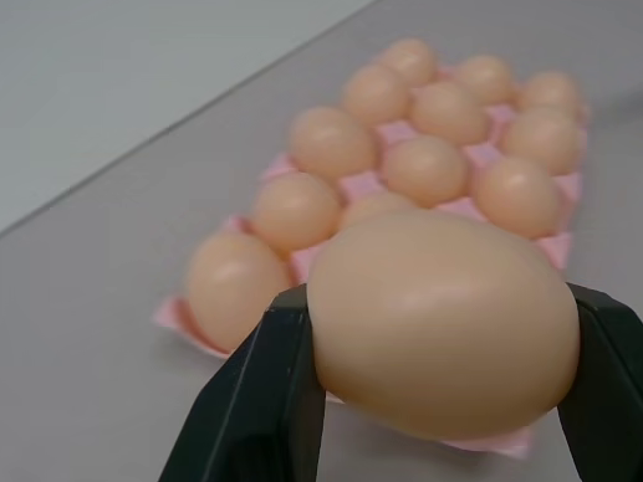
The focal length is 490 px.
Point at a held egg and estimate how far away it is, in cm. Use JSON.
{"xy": [443, 322], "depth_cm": 7.4}
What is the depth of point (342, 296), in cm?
7.8
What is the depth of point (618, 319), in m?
0.077
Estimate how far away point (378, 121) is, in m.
0.249
